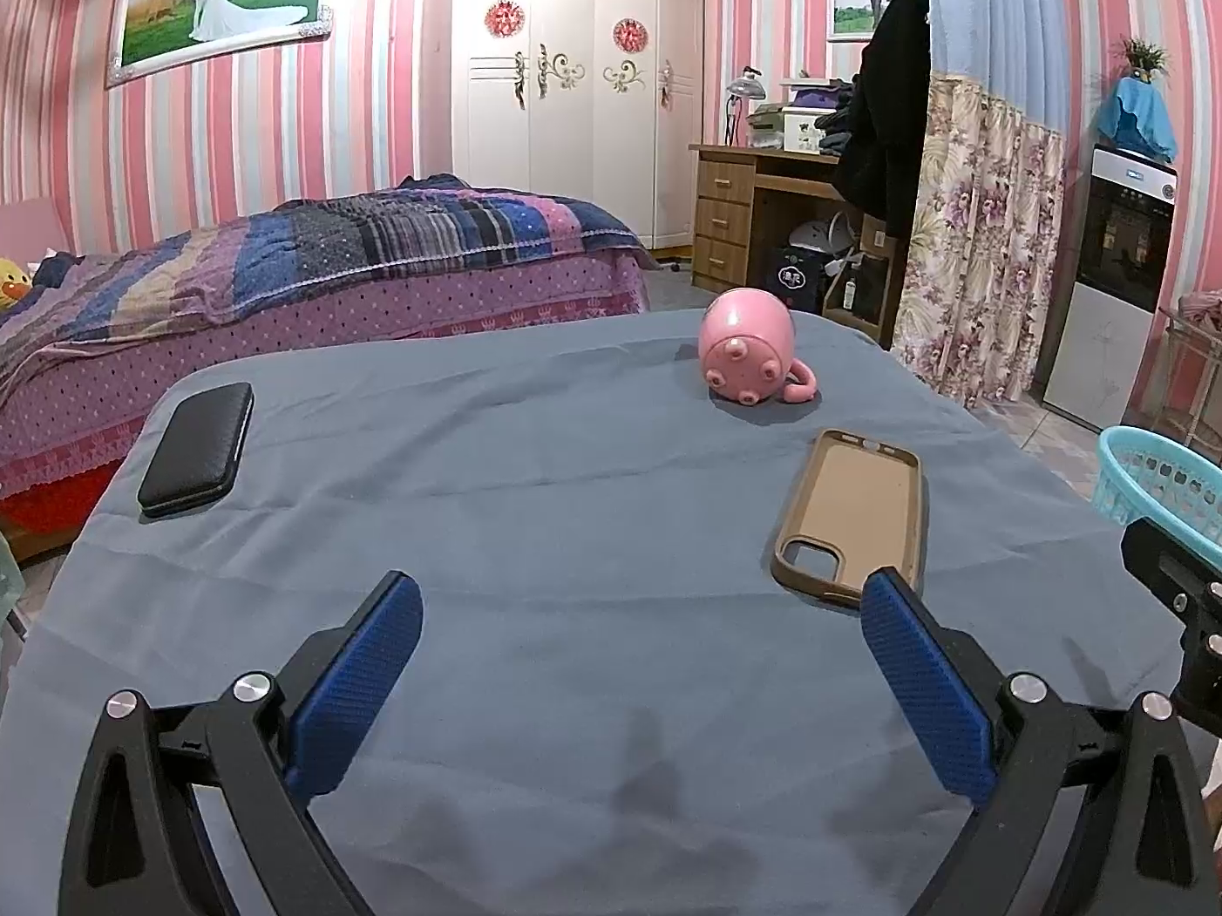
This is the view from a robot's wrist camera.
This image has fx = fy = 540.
<question>What's the pink pig-shaped mug's width, in cm? No need to be exact. Return JSON.</question>
<answer>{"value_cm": 8}</answer>
<question>Where along the depth axis is the black case seen at (196, 449), counting from the camera, in cm? No need to be exact. Return JSON.</question>
<answer>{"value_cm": 29}</answer>
<question>Could you tell me how far apart the wooden desk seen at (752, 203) and the bed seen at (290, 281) really are, in cm? No need to be exact. Return JSON.</question>
<answer>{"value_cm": 197}</answer>
<question>Tell me: the blue-grey cloth or the white wardrobe, which is nearer the camera? Return JSON.</question>
<answer>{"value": "blue-grey cloth"}</answer>
